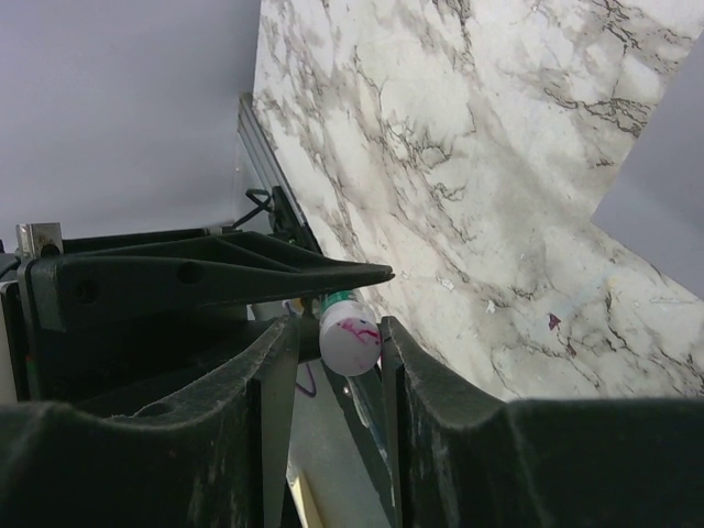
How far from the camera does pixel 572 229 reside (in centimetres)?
21.2

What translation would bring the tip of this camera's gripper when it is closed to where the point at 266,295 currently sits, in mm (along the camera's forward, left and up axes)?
(15, 28, 9)

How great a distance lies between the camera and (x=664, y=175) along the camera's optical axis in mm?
168

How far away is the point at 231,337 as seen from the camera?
0.628 feet

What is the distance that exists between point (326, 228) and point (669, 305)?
34.9cm

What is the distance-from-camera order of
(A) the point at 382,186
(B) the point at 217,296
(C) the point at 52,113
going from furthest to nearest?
(C) the point at 52,113, (A) the point at 382,186, (B) the point at 217,296

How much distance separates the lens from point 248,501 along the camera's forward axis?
0.08 metres

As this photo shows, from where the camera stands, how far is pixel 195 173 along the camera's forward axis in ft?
2.50

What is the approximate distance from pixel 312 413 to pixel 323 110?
1.431 feet

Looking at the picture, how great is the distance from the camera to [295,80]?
18.93 inches

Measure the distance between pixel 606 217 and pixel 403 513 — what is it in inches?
6.58

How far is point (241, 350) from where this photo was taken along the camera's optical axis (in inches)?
6.91

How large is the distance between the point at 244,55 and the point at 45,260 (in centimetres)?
59.3

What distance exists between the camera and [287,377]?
12.3 centimetres

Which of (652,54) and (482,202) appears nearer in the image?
(652,54)

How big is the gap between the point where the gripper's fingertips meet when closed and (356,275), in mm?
32

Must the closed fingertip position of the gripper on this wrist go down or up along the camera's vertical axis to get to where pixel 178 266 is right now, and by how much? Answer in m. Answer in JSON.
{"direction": "up", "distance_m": 0.020}

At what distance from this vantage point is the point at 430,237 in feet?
1.03

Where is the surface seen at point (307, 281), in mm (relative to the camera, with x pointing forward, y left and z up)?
(170, 19, -5)

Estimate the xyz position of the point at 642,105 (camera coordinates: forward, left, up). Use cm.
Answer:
(17.3, -11.7, 6.6)

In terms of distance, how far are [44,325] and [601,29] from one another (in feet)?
0.78

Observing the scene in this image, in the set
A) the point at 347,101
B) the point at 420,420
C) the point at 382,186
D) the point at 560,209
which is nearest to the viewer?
the point at 420,420

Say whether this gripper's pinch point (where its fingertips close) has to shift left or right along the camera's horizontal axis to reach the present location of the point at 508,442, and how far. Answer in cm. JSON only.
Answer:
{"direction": "right", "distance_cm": 1.8}

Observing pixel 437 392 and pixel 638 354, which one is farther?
pixel 638 354

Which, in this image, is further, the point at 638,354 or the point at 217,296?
the point at 638,354

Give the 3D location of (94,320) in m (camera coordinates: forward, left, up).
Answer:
(0.133, 0.082, -0.017)

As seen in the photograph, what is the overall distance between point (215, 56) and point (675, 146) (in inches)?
24.14
